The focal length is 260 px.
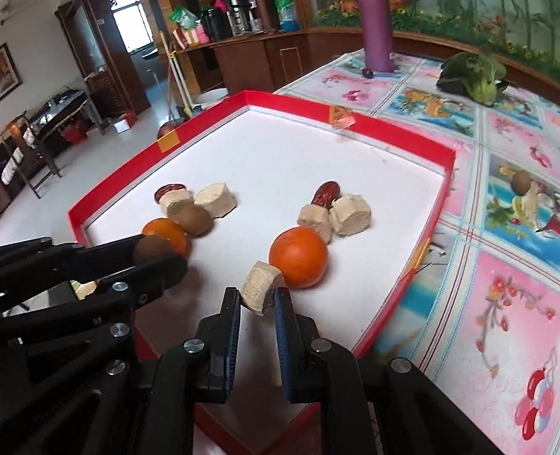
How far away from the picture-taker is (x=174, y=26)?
1383 mm

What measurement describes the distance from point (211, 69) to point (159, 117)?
45.59 inches

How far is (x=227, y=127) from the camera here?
0.299 meters

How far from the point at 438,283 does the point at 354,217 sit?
7.2cm

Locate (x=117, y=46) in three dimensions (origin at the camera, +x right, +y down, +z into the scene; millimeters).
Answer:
(-2028, -2363, 2308)

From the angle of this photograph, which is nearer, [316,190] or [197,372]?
[197,372]

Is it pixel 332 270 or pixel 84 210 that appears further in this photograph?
pixel 84 210

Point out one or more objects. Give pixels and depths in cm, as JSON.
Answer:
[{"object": "banana slice", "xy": [259, 286], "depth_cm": 11.6}, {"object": "brown kiwi", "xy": [150, 248], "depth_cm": 13.6}, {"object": "red-rimmed white tray", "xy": [388, 126], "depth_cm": 22.0}, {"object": "orange", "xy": [298, 256], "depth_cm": 13.6}]

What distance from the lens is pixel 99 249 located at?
0.119m

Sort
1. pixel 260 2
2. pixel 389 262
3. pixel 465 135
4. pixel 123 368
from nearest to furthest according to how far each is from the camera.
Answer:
pixel 123 368
pixel 389 262
pixel 465 135
pixel 260 2

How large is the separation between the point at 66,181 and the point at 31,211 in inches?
22.10

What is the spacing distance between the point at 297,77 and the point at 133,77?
2.696 metres

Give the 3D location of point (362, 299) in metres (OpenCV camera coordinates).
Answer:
(0.048, 0.042, 0.145)

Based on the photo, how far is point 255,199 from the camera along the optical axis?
0.687 feet

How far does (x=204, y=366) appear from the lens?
7.2 cm

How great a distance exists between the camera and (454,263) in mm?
151

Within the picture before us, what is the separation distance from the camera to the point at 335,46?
3.687ft

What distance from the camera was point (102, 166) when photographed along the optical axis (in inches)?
83.29
